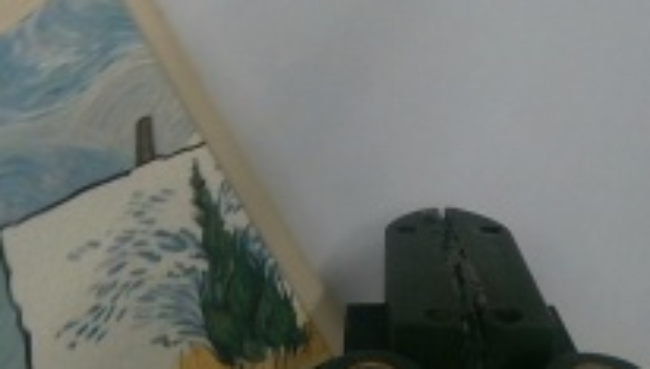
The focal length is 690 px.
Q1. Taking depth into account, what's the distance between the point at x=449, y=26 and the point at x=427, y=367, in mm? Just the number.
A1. 81

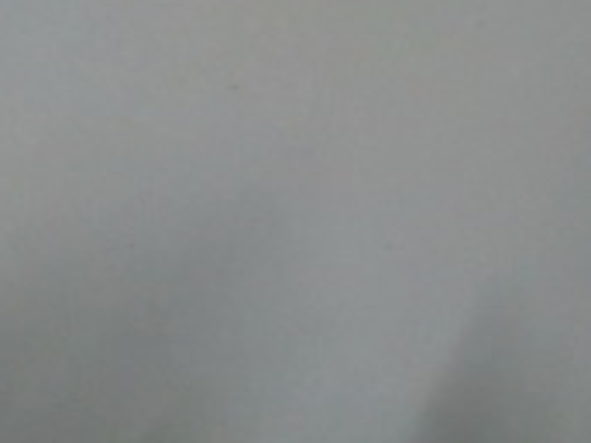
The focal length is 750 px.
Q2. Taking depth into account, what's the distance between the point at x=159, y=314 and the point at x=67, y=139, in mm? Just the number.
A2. 51

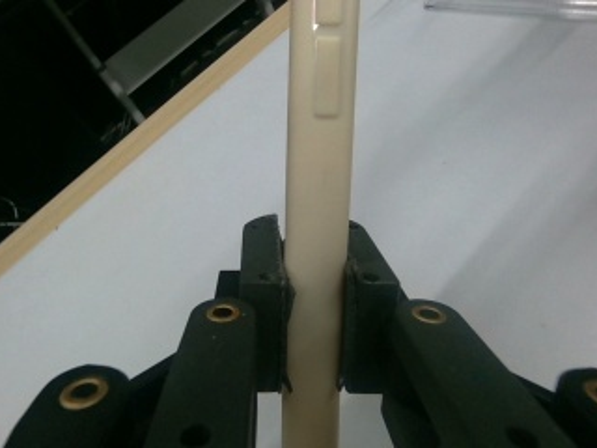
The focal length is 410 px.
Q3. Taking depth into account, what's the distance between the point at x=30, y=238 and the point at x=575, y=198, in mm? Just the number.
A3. 425

